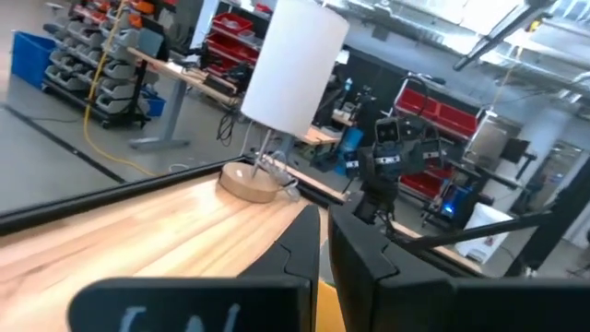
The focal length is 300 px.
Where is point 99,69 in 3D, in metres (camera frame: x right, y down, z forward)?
(-1.695, -0.847, 2.526)

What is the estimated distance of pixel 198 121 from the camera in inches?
159.35

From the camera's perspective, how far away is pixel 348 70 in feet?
14.680

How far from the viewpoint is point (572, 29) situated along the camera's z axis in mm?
3824

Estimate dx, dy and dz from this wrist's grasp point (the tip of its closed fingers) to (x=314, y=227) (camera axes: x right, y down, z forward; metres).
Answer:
(-0.005, -0.002, -0.024)

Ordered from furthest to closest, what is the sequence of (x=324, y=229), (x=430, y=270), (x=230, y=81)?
(x=230, y=81) > (x=324, y=229) > (x=430, y=270)

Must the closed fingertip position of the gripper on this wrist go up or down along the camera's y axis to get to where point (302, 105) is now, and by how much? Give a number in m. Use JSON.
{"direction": "up", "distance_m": 0.148}

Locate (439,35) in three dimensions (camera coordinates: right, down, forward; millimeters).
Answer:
(2105, -1977, 4395)

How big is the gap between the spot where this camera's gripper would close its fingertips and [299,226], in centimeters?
2.6

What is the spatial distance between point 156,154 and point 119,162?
41.7cm

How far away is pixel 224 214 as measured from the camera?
1.847 feet

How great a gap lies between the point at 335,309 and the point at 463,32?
5091mm

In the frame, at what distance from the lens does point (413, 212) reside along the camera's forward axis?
13.548 feet

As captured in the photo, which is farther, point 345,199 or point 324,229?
point 345,199

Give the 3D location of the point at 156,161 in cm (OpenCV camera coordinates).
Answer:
(-119.4, -5.9, 251.5)

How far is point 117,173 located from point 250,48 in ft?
10.849

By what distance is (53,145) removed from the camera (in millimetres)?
2110

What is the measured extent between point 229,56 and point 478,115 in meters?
3.868

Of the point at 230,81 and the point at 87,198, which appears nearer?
the point at 87,198

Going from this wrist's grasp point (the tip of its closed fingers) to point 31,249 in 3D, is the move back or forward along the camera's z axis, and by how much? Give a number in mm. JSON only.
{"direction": "forward", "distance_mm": 219}

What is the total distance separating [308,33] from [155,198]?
407 millimetres

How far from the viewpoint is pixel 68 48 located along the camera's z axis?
2.659 meters

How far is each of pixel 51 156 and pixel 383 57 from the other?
4338mm

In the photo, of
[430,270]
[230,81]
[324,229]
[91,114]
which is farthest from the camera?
[91,114]

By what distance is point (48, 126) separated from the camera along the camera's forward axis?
2300 mm

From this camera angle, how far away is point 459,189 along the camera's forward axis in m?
3.864

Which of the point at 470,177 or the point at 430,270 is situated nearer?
the point at 430,270
